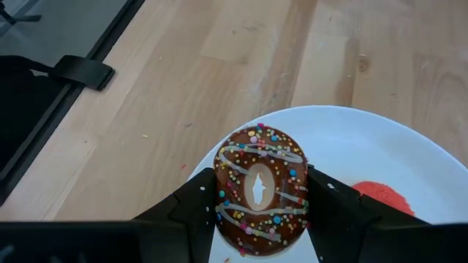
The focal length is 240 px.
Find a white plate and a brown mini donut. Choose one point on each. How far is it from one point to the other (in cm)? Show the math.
White plate: pixel (360, 146), depth: about 15.6 cm
Brown mini donut: pixel (262, 226), depth: about 8.3 cm
Gap across the image: about 7.7 cm
Depth gap = 15.6 - 8.3 = 7.3 cm
Total distance = sqrt(gap across the image^2 + depth gap^2) = sqrt(7.7^2 + 7.3^2) = 10.6 cm
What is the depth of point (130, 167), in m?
0.177
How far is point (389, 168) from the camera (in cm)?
15.0
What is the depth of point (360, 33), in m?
0.219
